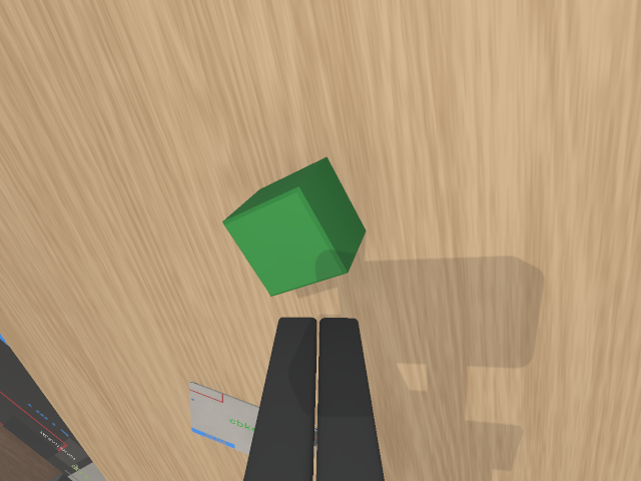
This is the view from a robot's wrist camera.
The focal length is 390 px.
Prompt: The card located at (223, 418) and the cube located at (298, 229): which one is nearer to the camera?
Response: the cube

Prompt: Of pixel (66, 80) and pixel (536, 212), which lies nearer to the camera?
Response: pixel (536, 212)

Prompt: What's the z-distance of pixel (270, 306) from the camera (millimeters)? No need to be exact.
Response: 193 millimeters

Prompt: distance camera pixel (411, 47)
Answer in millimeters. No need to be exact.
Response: 121 millimeters

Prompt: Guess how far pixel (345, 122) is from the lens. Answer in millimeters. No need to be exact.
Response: 139 millimeters

